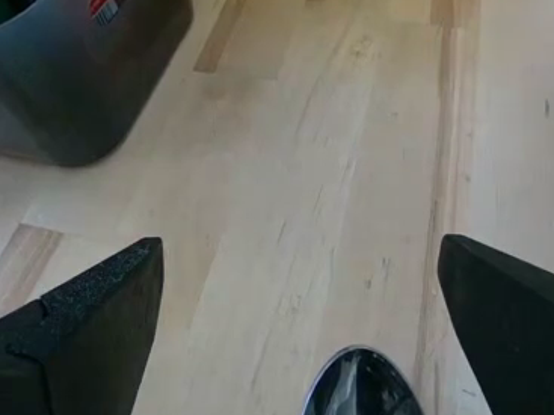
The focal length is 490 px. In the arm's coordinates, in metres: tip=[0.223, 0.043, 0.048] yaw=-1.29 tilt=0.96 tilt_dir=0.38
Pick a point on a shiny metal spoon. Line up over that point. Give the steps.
Shiny metal spoon: pixel (363, 402)
Going straight down, the gripper lands at: (317, 337)
Offset right in the picture ≈ 0.012 m
Offset up in the picture ≈ -0.024 m
Picture right, in the arm's axes = (cos(yaw), sin(yaw)) = (cos(-1.29), sin(-1.29)) = (0.277, -0.961)
Picture up, in the arm's axes = (-sin(yaw), cos(yaw)) = (0.961, 0.277)
Move = offset right × picture right + offset up × picture up = 0.012 × (0.277, -0.961) + (-0.024) × (0.961, 0.277) = (-0.020, -0.018) m
New position = tip + move = (0.223, 0.043) + (-0.020, -0.018) = (0.203, 0.025) m
Length of the move = √((-0.020)² + (-0.018)²) = 0.027 m
Lined up before the move (within 0.02 m)? 0.027 ≥ 0.02, so no
